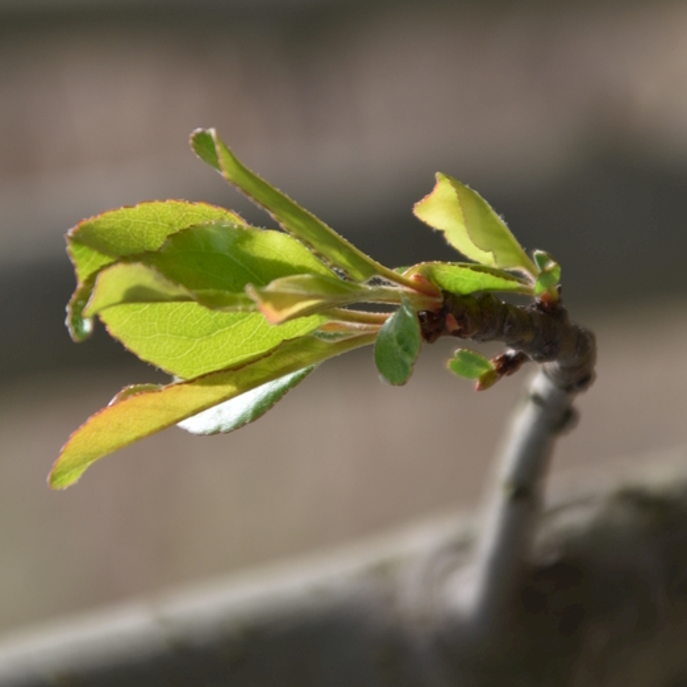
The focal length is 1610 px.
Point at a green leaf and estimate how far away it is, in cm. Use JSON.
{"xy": [186, 403], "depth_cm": 14.0}
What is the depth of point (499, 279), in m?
0.144
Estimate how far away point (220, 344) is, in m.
0.145
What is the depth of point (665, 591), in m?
0.202
